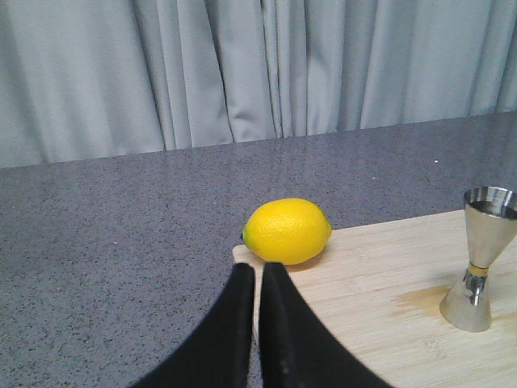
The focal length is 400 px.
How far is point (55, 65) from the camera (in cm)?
61.8
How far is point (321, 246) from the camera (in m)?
0.395
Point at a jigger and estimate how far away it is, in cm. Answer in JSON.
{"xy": [482, 258], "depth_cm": 31.4}
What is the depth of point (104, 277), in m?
0.426
